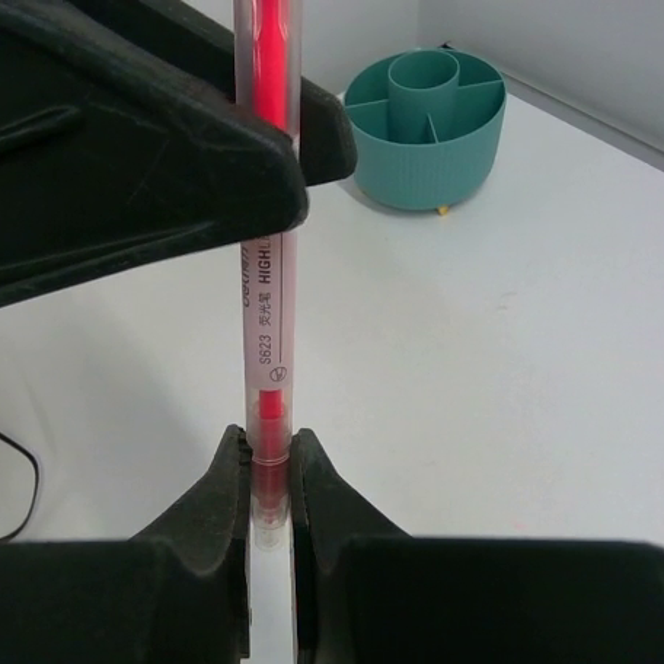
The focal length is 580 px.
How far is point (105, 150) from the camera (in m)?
0.09
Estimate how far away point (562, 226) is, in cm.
53.5
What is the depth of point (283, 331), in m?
0.11
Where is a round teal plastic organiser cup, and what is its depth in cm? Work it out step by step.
Position in the image: (425, 109)
Opposite edges: (425, 50), (425, 210)
Apparent span = 210 - 50 = 160 px
True span ~ 14.3 cm
Depth = focal length * true span / apparent span = 580 * 14.3 / 160 = 51.8 cm
